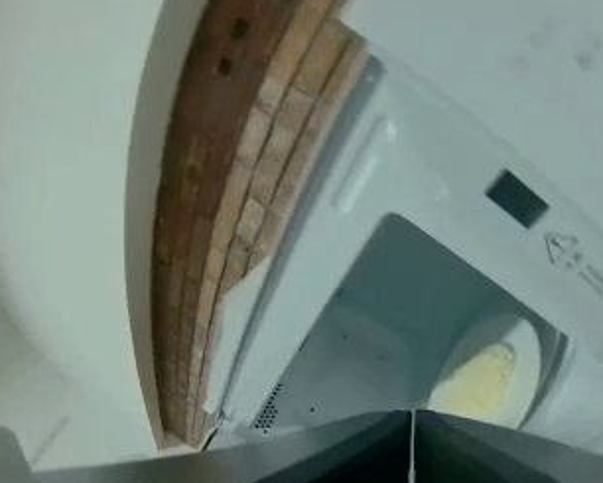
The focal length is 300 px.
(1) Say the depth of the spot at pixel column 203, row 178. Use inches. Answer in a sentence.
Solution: From the lens, the spot at pixel column 203, row 178 is about 27.7 in away.
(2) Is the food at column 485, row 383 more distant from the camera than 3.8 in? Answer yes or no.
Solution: yes
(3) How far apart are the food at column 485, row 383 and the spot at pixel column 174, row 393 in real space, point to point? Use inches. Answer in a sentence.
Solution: A string stretched from the food at column 485, row 383 to the spot at pixel column 174, row 393 would measure 63.6 in.
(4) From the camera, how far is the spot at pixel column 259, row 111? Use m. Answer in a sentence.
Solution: Measured from the camera, the spot at pixel column 259, row 111 is 0.571 m away.
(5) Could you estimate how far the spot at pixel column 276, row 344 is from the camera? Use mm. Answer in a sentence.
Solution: The estimated depth of the spot at pixel column 276, row 344 from the camera is 186 mm.
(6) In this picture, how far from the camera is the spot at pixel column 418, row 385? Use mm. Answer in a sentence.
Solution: Along the camera's viewing axis, the spot at pixel column 418, row 385 is 353 mm out.
